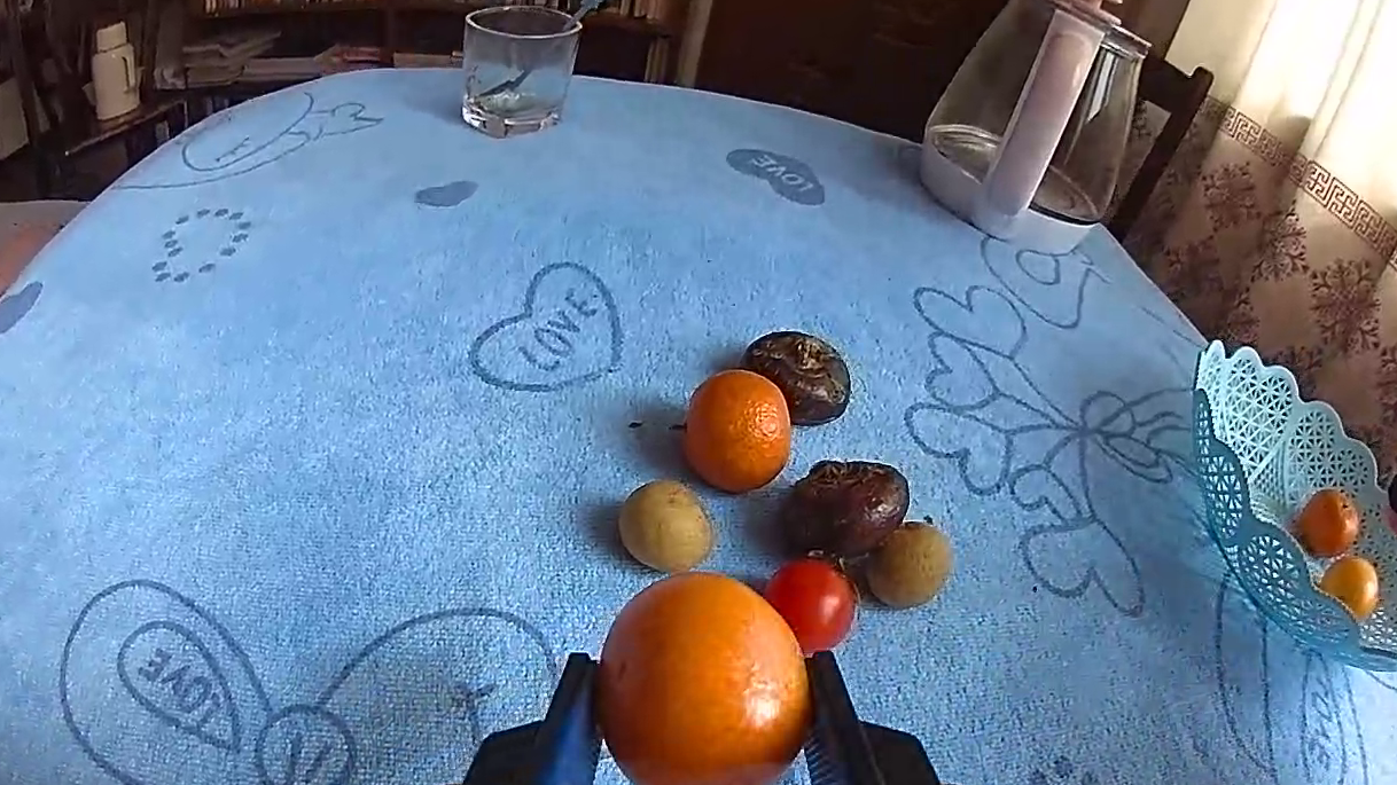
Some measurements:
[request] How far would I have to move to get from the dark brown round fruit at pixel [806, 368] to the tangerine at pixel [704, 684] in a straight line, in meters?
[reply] My estimate is 0.179 meters.
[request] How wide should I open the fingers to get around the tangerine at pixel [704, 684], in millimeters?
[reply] About 36 millimeters, judging by the image.
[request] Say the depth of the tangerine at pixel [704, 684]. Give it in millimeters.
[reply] 101 millimeters.
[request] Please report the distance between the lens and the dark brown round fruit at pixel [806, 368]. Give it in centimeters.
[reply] Roughly 26.0 centimeters.
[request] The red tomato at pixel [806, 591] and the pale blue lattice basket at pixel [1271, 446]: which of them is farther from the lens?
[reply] The pale blue lattice basket sits farther back.
